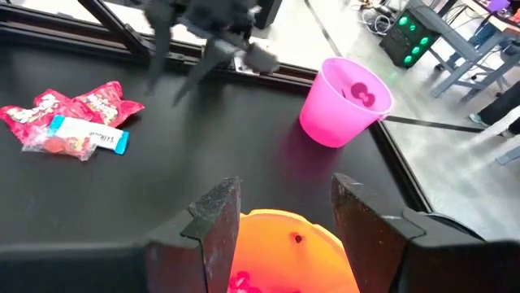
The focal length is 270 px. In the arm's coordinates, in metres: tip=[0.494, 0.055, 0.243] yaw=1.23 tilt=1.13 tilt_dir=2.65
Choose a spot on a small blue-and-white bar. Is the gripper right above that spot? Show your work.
Small blue-and-white bar: pixel (88, 135)
Going straight down, the gripper lands: below the image
Error right in the image ≈ -0.177 m
Error up in the image ≈ 0.182 m
Image right, in the arm's axes = (cos(yaw), sin(yaw)) = (cos(1.23), sin(1.23)) = (0.334, 0.942)
Image up, in the arm's axes = (-sin(yaw), cos(yaw)) = (-0.942, 0.334)
Move = error right · image right + error up · image up = -0.177 · (0.334, 0.942) + 0.182 · (-0.942, 0.334) = (-0.231, -0.106) m
New position = tip + move = (0.494, 0.055) + (-0.231, -0.106) = (0.263, -0.051) m
Distance to move = √((-0.231)² + (-0.106)²) = 0.254 m
Lined up (within 0.02 m)? 0.254 ≥ 0.02, so no
